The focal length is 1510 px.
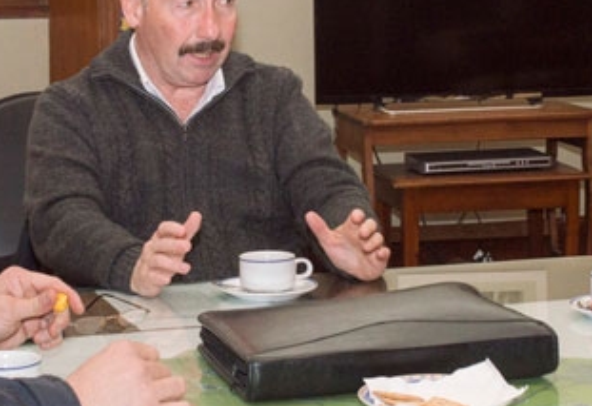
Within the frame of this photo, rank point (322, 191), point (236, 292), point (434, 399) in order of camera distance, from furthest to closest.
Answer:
point (322, 191), point (236, 292), point (434, 399)

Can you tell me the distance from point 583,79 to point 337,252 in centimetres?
386

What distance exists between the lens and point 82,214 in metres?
2.58

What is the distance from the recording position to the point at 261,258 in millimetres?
2249

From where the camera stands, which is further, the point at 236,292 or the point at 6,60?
the point at 6,60

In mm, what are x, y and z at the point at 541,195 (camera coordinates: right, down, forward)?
(931, -29, 5763)

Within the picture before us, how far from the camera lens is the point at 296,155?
2.86 m

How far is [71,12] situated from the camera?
605 cm

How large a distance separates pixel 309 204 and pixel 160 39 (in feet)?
1.37

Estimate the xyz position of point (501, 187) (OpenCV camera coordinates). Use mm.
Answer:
(772, -58, 5708)

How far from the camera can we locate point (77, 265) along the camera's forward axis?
8.14ft

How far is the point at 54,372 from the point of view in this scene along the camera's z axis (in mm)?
1827

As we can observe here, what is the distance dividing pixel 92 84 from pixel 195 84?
196 millimetres

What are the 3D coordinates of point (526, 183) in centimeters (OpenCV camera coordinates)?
(87, -7, 573)

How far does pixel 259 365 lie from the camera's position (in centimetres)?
165

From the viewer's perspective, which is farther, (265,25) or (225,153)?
(265,25)

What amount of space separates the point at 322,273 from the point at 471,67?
3.53m

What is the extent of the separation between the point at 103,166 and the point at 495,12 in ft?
11.2

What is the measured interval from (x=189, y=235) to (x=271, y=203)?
616mm

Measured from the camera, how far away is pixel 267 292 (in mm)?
2219

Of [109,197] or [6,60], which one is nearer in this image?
[109,197]

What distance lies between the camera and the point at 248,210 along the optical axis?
113 inches

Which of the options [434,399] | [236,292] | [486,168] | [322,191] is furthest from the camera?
[486,168]
